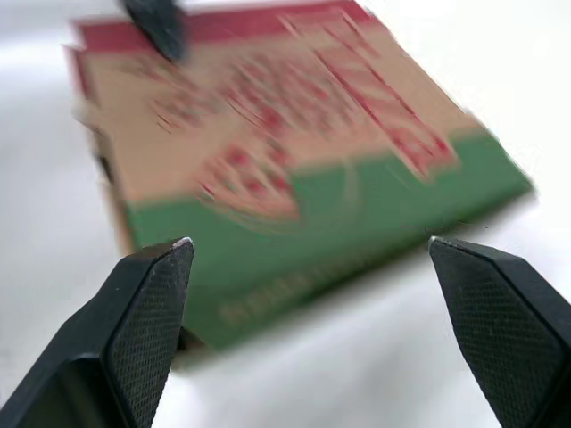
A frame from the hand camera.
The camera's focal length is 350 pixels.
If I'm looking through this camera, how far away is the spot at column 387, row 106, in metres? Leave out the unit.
0.208
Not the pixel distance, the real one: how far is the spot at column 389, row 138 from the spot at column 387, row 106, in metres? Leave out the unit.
0.029
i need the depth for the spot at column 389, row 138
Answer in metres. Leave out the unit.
0.190
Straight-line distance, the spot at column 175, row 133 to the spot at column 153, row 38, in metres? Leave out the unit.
0.080
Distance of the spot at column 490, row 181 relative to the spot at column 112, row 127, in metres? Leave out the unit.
0.190
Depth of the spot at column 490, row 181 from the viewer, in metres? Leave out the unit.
0.183
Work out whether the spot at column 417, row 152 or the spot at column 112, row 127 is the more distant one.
spot at column 417, row 152
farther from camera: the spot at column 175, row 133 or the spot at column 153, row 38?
spot at column 153, row 38
